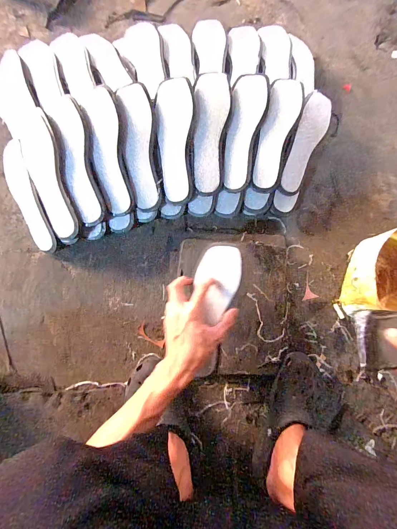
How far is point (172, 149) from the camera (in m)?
0.55
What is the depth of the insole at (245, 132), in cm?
56.6
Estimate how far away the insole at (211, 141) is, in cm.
55.6
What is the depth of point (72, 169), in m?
0.52
